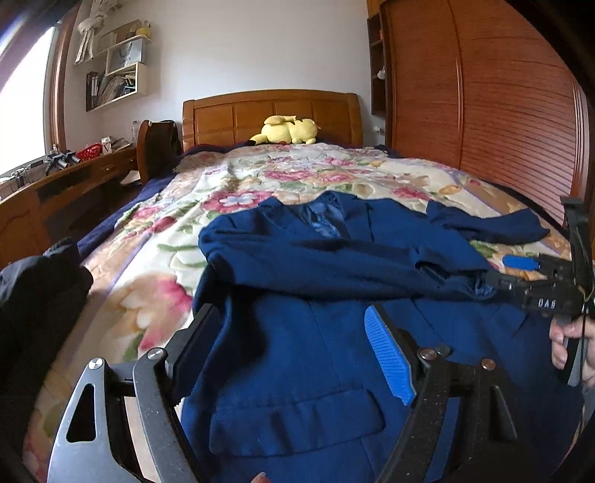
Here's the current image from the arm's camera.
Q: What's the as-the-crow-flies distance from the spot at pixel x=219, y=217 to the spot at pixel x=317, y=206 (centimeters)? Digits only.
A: 21.0
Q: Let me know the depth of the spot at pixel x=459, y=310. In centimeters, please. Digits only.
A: 21.5
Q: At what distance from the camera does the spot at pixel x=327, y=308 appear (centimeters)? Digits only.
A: 23.6
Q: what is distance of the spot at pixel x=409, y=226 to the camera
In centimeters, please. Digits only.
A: 40.8
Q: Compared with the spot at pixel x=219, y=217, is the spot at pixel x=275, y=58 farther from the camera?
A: yes
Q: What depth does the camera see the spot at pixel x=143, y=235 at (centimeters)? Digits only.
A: 43.9
